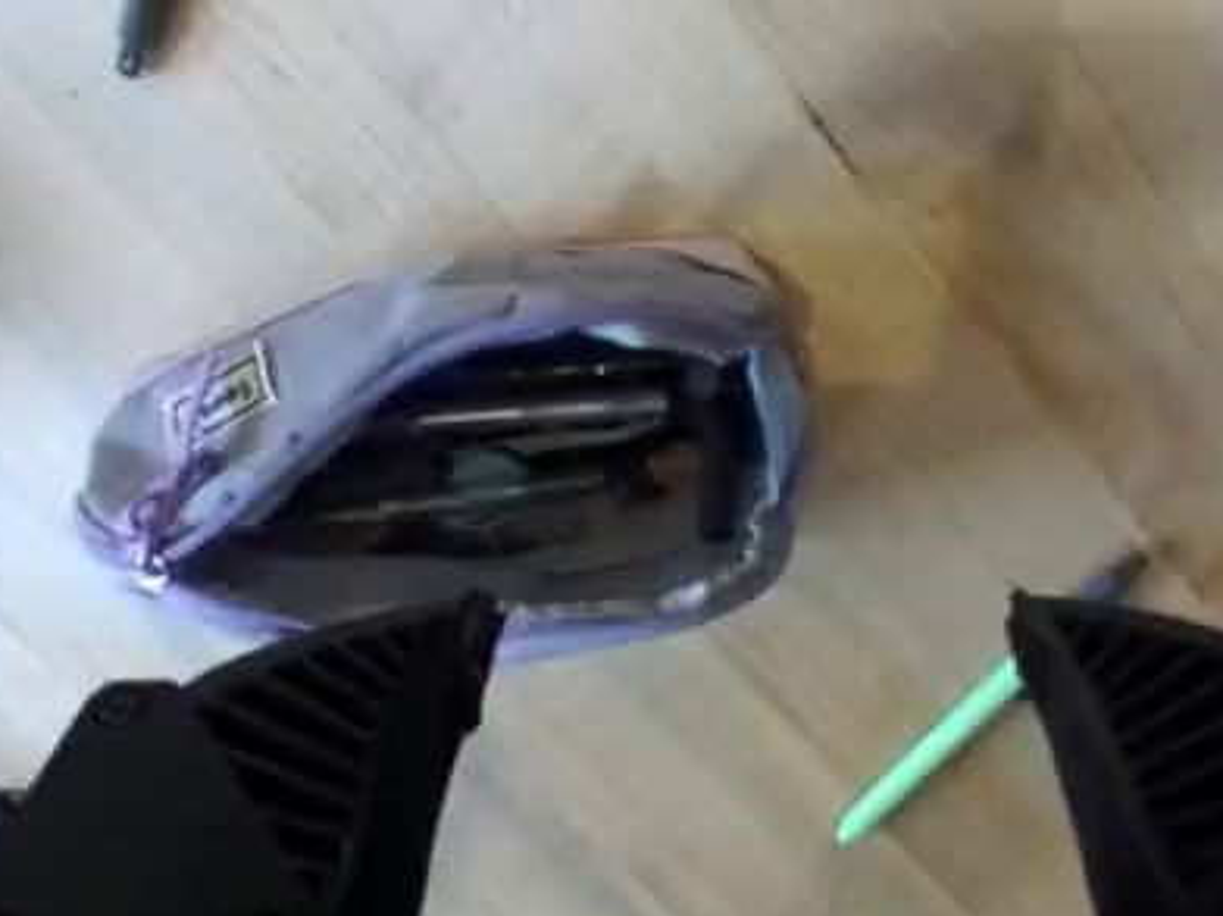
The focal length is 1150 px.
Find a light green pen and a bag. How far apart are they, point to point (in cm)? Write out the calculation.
Light green pen: at (933, 739), depth ≈ 39.5 cm
Bag: at (502, 426), depth ≈ 34.3 cm
Offset across the image ≈ 17.2 cm
Depth offset = 39.5 − 34.3 = 5.2 cm
Total distance = √(offset across the image² + depth offset²) = √(17.2² + 5.2²) = 18.0 cm
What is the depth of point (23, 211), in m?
0.37
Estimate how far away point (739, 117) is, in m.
0.33
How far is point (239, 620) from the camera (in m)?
0.30
